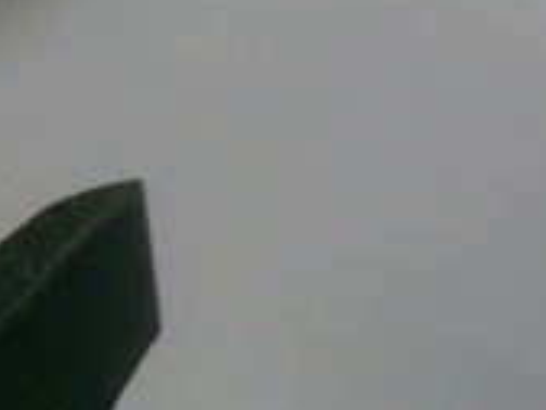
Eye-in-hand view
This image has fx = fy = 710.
Is it the case that the point at <199, 99> is closer to the camera than the point at <180, 379>? (yes/no) no
camera to the point at <398, 216> distance pls
[centimetres] Number only. 25.0
Roughly how far is the point at <303, 235> from the point at <170, 196> in the actual scene (centimetres)? Number only. 6.1
